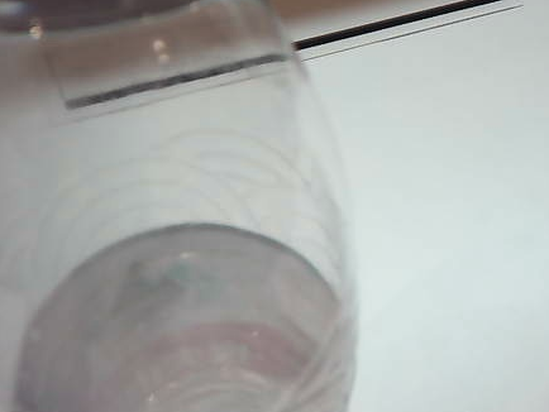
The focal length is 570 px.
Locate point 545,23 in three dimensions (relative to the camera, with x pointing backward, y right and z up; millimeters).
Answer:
(-472, 223, 150)

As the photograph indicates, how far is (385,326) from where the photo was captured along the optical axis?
0.26 m

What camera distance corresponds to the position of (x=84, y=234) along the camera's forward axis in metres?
0.31

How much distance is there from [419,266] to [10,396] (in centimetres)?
19.5

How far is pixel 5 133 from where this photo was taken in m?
0.37

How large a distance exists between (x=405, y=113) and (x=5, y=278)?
0.26 meters

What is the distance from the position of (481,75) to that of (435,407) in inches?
10.65

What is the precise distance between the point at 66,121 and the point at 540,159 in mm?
298

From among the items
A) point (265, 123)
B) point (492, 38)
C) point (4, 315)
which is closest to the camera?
point (4, 315)

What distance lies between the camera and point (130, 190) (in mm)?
334

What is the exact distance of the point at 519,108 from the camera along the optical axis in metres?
0.39

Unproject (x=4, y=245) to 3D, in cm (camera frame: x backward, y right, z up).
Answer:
(-30.3, -14.0, -2.1)

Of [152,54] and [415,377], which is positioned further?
[152,54]

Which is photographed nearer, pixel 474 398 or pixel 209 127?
pixel 474 398

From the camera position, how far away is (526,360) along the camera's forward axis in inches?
9.75

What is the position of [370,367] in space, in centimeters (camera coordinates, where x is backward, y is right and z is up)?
(-24.7, 4.2, -7.0)

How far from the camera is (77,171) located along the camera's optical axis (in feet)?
1.13

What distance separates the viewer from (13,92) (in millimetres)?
392

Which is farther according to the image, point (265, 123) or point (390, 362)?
point (265, 123)

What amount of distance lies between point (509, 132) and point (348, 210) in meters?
0.13

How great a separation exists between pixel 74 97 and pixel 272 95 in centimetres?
13.4

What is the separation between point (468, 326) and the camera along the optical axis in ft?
0.85

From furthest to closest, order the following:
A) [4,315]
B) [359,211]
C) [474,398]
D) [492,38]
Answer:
[492,38] > [359,211] > [4,315] > [474,398]
